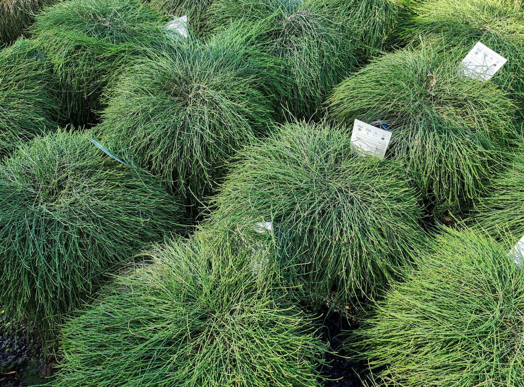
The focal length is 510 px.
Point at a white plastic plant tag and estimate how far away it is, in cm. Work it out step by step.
Location: (257, 247)
Opposite edges: (255, 275), (259, 221)
Apparent span = sqrt((259 - 255)^2 + (275 - 221)^2) = 54 px
Physical span: about 9.8 cm
Distance = focal length * physical span / apparent span = 510 * 9.8 / 54 = 92.6 cm
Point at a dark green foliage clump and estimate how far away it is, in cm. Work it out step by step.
Location: (321, 212)
Opposite edges: (232, 171), (413, 251)
Apparent span = sqrt((413 - 232)^2 + (251 - 171)^2) = 198 px
Physical span: about 38.7 cm
Distance = focal length * physical span / apparent span = 510 * 38.7 / 198 = 99.7 cm
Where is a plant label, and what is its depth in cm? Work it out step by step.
Location: (107, 151)
Opposite edges: (83, 134), (132, 167)
Apparent span = sqrt((132 - 83)^2 + (167 - 134)^2) = 59 px
Physical span: about 12.0 cm
Distance = focal length * physical span / apparent span = 510 * 12.0 / 59 = 103.7 cm
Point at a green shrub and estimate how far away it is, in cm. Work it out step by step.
Location: (191, 329)
Opposite edges: (63, 331), (310, 324)
Apparent span = sqrt((310 - 63)^2 + (331 - 324)^2) = 247 px
Physical span: about 41.9 cm
Distance = focal length * physical span / apparent span = 510 * 41.9 / 247 = 86.5 cm
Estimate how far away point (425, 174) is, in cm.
110.6
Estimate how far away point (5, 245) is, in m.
0.958
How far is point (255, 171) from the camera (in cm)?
105.2
